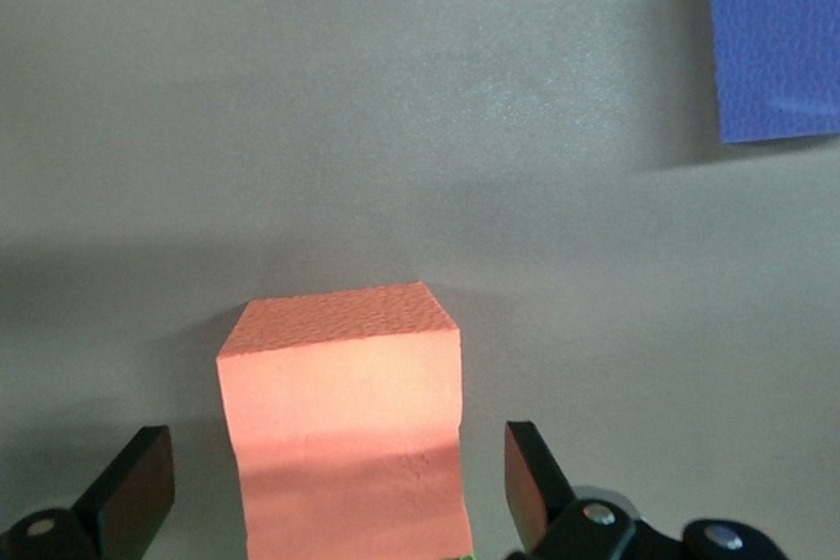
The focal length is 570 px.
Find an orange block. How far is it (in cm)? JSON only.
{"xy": [341, 379], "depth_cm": 13.9}
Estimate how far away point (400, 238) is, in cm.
19.9
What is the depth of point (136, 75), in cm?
18.8
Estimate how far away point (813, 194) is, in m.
0.210
